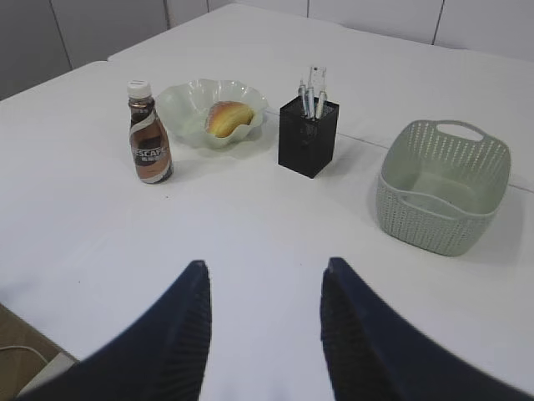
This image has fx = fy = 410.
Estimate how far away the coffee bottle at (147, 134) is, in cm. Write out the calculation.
Physical size ≈ 16.5 cm
Edge pixels: (136, 80), (158, 182)
Apparent size = √((158 - 136)² + (182 - 80)²) = 104 px
Depth = focal length × physical size / apparent size = 410 × 16.5 / 104 = 65.0 cm
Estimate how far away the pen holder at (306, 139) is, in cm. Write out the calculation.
Physical size ≈ 9.4 cm
Edge pixels: (279, 134), (334, 141)
Apparent size = √((334 - 279)² + (141 - 134)²) = 55 px
Depth = focal length × physical size / apparent size = 410 × 9.4 / 55 = 70.1 cm
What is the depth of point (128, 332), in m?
0.081
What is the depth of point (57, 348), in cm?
44.9
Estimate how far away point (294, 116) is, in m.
0.644
